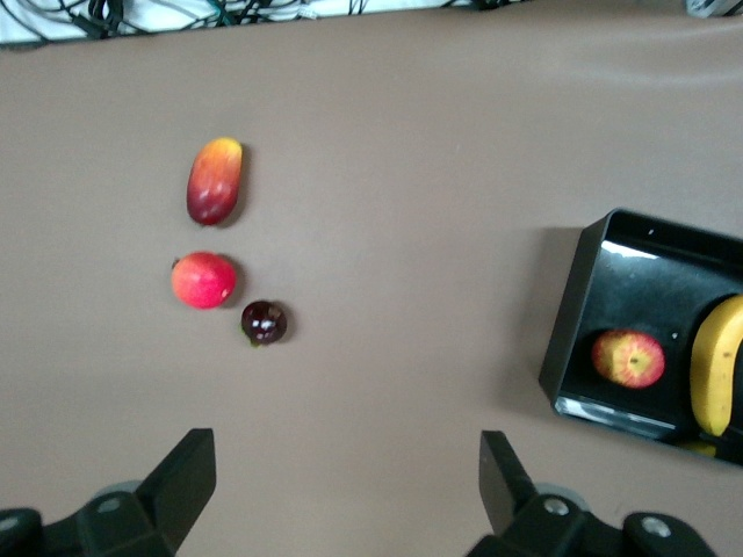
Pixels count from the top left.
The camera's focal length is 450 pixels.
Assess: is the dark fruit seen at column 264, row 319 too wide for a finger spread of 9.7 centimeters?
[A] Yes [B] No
[B] No
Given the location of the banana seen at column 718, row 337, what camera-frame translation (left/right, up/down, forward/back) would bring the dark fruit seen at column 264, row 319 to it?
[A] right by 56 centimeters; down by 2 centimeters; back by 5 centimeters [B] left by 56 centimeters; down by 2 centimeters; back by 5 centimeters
[A] right by 56 centimeters; down by 2 centimeters; back by 5 centimeters
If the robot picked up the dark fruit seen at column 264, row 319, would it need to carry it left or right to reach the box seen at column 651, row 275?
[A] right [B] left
[A] right
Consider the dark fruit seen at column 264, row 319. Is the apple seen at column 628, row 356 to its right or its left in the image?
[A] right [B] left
[A] right
